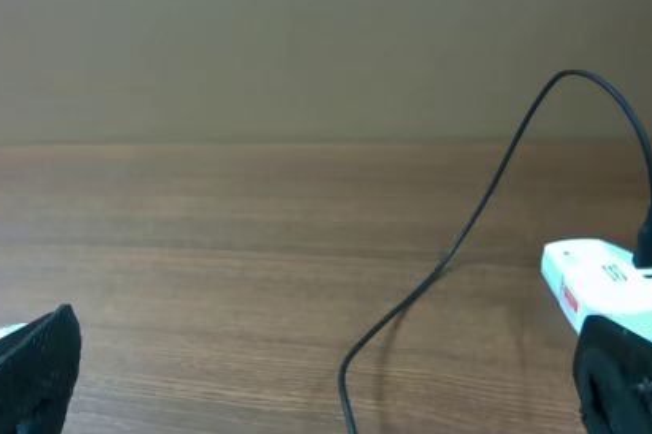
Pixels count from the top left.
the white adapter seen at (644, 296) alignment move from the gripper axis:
right: 17.2 cm and down: 11.8 cm
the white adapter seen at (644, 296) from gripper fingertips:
25.7 cm
